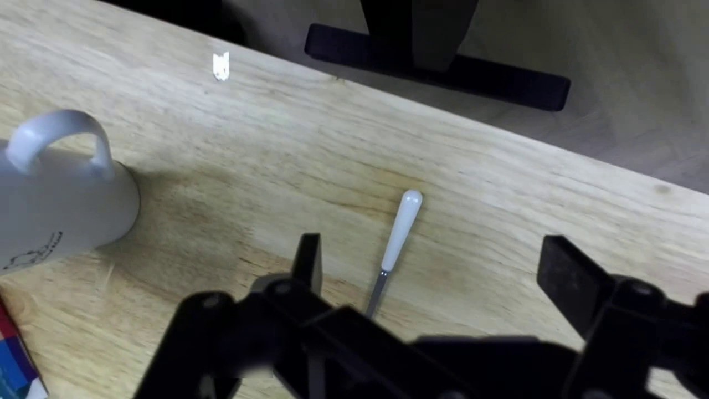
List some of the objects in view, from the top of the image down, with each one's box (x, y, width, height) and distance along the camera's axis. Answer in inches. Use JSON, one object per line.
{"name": "black metal stand", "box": [305, 0, 266, 111], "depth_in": 36.5}
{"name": "white mug", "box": [0, 110, 140, 164], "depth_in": 8.9}

